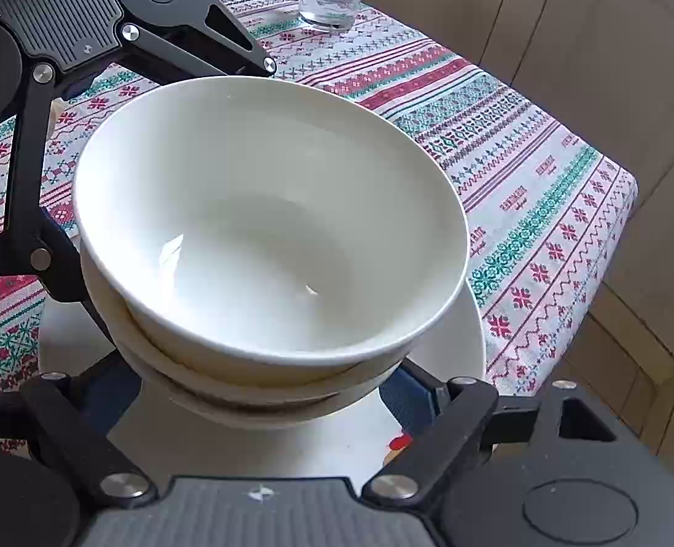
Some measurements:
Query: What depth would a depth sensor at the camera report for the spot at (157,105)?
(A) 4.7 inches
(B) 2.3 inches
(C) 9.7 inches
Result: A
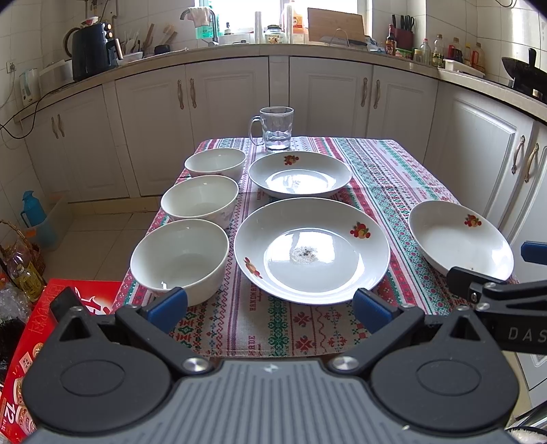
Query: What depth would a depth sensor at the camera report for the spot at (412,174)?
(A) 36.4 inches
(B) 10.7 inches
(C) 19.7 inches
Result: C
